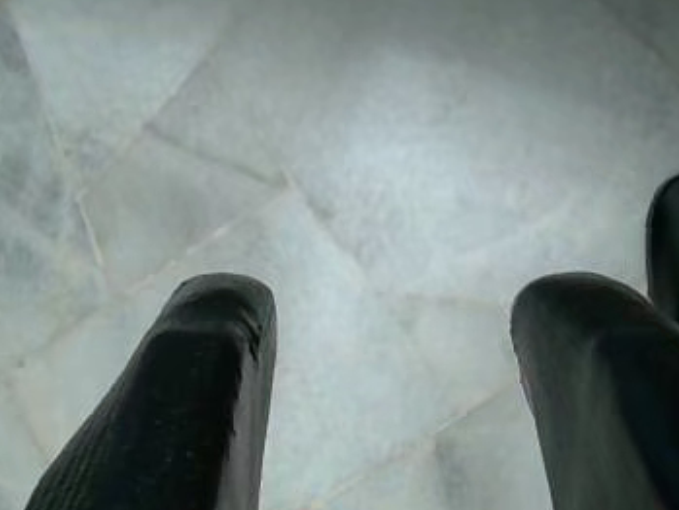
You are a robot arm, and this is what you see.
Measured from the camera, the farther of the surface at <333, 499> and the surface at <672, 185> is the surface at <333, 499>.
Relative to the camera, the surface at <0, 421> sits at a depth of 788 millimeters.
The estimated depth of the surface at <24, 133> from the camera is 737 millimeters.
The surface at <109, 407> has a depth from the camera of 70 millimeters.
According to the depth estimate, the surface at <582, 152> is 590 millimeters from the camera.
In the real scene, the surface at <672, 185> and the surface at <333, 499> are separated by 381 millimeters, point to point.
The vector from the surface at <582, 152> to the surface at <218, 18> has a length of 320 millimeters.
